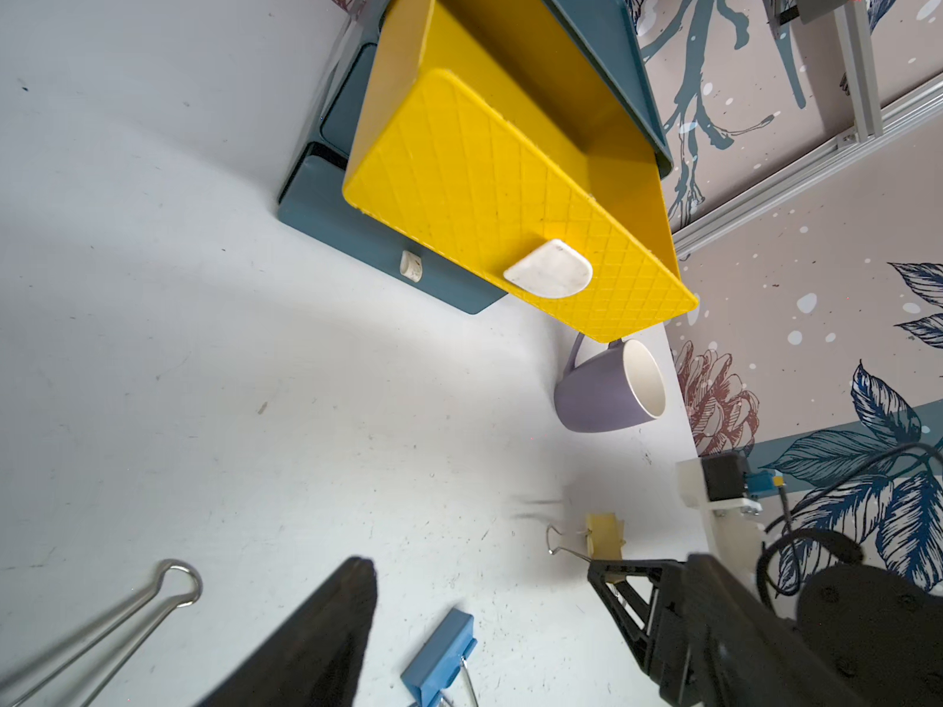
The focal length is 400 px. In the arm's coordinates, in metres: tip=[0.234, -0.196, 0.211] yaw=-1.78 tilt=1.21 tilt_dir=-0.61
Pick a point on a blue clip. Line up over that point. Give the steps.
Blue clip: pixel (429, 673)
Going straight down, the gripper lands at: (257, 597)
Offset right in the picture ~ 0.104 m
Offset up in the picture ~ -0.036 m
Picture right, in the arm's axes = (cos(yaw), sin(yaw)) = (cos(-1.78), sin(-1.78)) = (-0.208, -0.978)
Picture up, in the arm's axes = (-sin(yaw), cos(yaw)) = (0.978, -0.208)
Move = offset right * picture right + offset up * picture up = 0.104 * (-0.208, -0.978) + (-0.036) * (0.978, -0.208) = (-0.057, -0.094) m
Target = tip + move = (0.234, -0.196) + (-0.057, -0.094) = (0.177, -0.290) m
Length of the move = sqrt((-0.057)**2 + (-0.094)**2) = 0.110 m
Lined up to begin with (within 0.02 m)? 0.110 >= 0.02, so no
